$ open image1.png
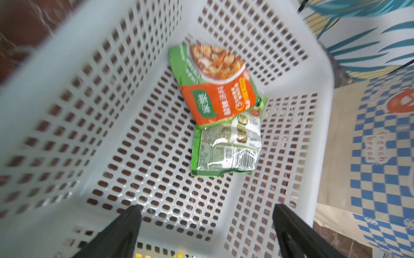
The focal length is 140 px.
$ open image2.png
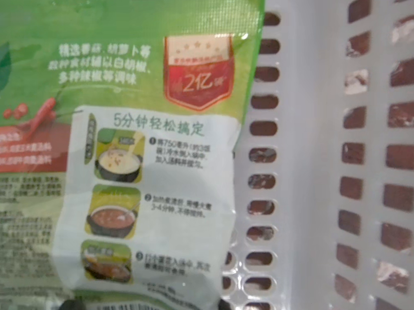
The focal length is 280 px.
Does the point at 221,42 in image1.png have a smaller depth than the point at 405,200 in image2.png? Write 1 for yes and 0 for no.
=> 0
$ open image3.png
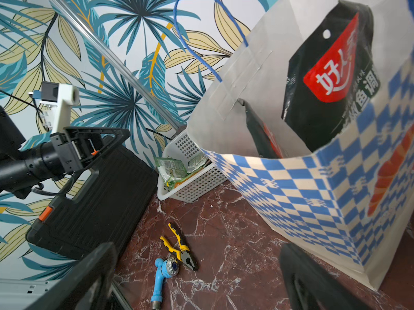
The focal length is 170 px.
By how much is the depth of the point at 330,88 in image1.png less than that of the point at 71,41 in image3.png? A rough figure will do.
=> 19 in.
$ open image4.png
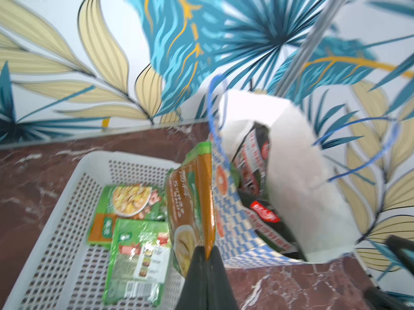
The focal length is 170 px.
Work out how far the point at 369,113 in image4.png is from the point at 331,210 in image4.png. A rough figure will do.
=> 15 in.
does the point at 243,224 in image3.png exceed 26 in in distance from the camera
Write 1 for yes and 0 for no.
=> 0
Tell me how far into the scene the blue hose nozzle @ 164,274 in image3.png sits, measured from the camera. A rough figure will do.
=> 17 in.
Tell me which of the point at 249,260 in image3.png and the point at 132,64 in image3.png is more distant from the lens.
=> The point at 132,64 in image3.png.
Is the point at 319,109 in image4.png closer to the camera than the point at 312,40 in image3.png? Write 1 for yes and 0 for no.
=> 0
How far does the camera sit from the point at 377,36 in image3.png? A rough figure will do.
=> 10 in.
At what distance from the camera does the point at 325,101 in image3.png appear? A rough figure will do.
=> 8 in.
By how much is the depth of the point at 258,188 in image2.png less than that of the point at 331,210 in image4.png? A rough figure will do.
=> 7 in.
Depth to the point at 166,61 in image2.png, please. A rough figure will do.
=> 4 in.
